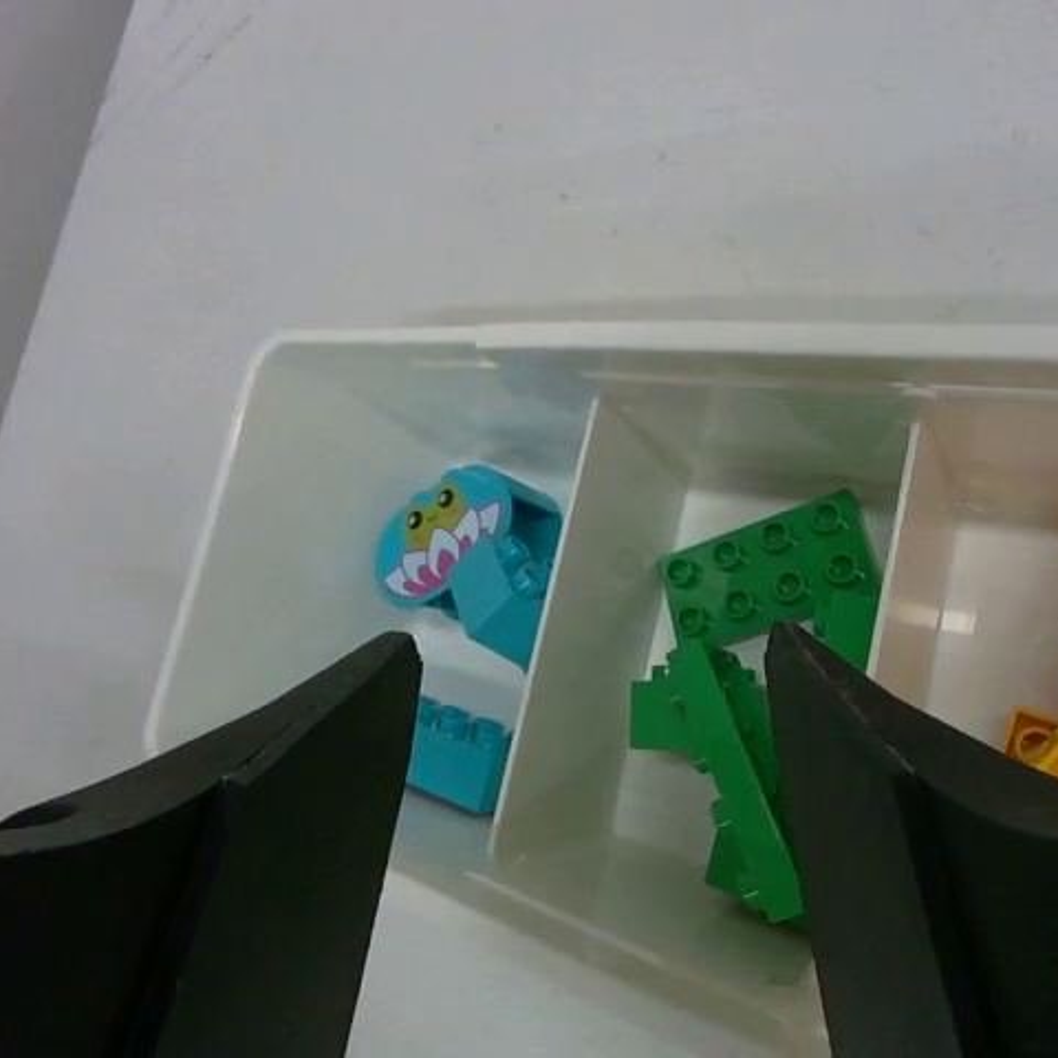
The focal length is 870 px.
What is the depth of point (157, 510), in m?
0.45
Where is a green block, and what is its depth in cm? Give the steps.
Pixel: (781, 567)
Edges: (669, 605), (866, 541)
Size in the image = √((866 − 669)² + (605 − 541)²) = 207 px
True size ≈ 6.2 cm
Depth = focal length × true size / size in the image = 870 × 6.2 / 207 = 26.1 cm
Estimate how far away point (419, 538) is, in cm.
30.4
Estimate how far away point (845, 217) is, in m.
0.29
